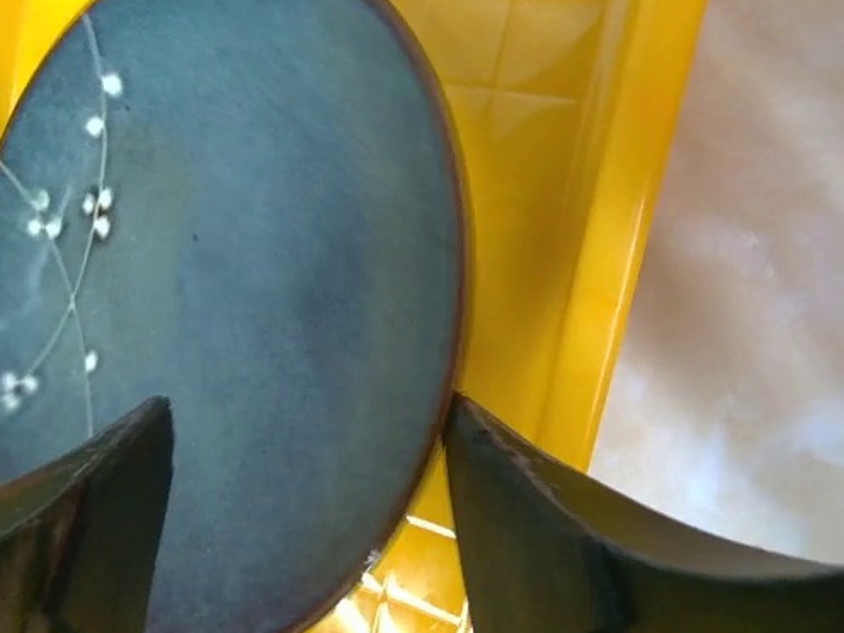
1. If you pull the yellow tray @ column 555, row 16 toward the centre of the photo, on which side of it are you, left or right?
left
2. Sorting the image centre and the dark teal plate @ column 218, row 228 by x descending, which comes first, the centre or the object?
the centre
